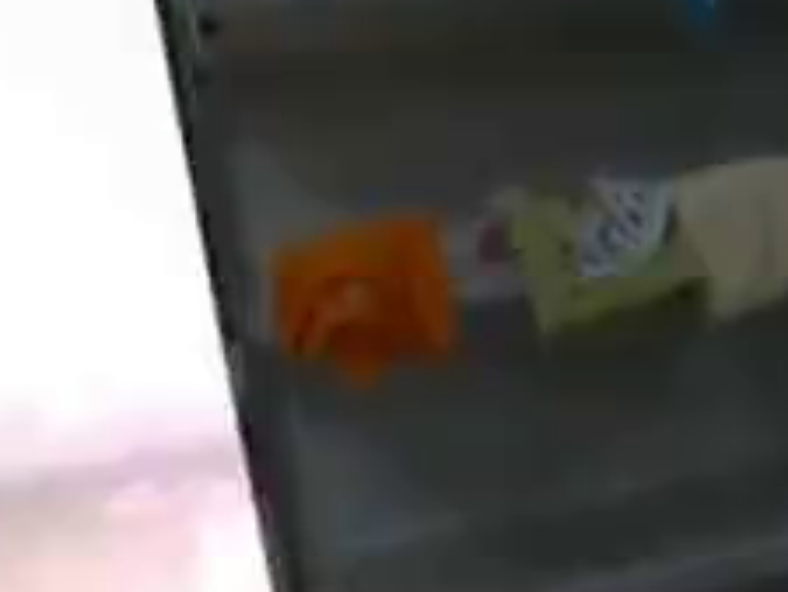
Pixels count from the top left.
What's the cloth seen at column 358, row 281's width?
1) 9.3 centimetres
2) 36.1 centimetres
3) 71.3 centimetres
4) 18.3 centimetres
4)
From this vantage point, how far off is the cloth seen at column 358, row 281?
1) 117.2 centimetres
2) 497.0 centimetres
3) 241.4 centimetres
1)
